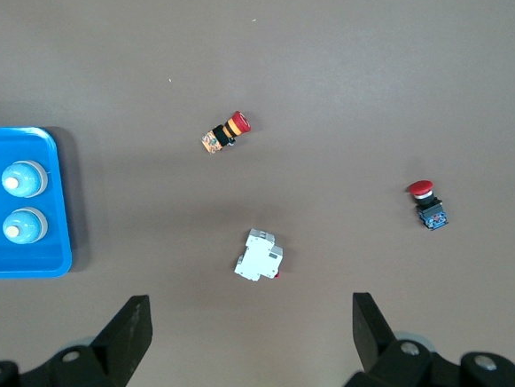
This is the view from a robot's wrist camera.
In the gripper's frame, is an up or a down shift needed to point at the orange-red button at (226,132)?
Up.
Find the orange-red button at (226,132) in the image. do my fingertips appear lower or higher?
Lower.
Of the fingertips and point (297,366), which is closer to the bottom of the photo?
Point (297,366).
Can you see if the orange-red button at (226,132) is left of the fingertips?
Yes.
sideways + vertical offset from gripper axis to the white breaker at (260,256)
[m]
0.009m to the left, 0.122m down.
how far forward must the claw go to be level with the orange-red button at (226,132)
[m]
About 0.398m.
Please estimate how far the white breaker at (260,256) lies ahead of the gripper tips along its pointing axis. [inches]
About 15.8in.
